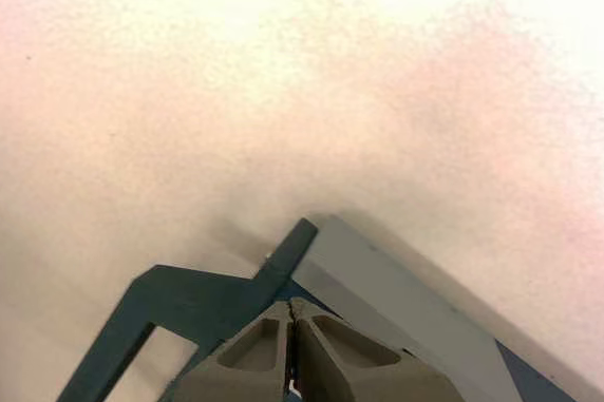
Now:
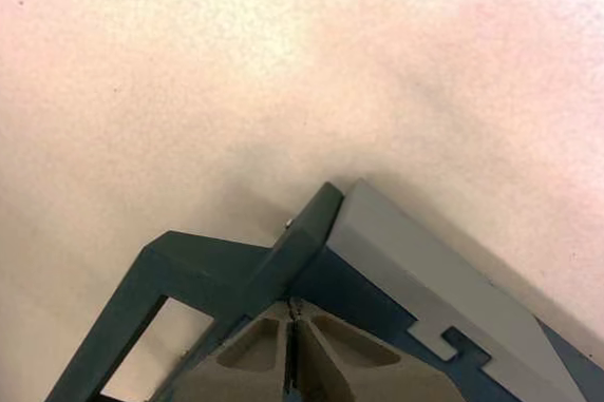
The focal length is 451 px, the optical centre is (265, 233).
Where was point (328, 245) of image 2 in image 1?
[293, 276]
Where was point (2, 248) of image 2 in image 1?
[6, 279]
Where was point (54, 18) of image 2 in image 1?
[58, 71]
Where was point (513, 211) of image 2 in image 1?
[473, 243]
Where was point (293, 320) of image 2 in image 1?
on the gripper
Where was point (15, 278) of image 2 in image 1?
[17, 306]
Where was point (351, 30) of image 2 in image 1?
[322, 82]
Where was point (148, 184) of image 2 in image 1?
[142, 219]
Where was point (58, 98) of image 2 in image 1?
[60, 141]
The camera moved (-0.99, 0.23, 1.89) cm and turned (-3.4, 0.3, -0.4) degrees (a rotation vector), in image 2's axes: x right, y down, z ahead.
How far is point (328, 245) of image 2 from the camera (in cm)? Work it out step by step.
Same point in image 1: (293, 276)
Lens distortion: small
Corrected for the turn = (293, 276) rotated by (3.4, -0.3, 0.4) degrees = (290, 249)
Disparity in x = 290 - 328 = -38 px
Pixels from centre = 290 - 265 = 25 px
Depth = (focal length × move right - pixels from centre × move ahead) / disparity = (451 × (-0.99) - 25 × 1.89) / (-38) = (-446.49 - 47.25) / (-38) = -493.74 / (-38) = 13.0 cm
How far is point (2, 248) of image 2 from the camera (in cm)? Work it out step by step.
Same point in image 1: (6, 279)
Lens distortion: small
Corrected for the turn = (6, 279) rotated by (3.4, -0.3, 0.4) degrees = (4, 250)
Disparity in x = 4 - 2 = 2 px, too small to triangulate
Estimated depth ≈ 28.0 cm
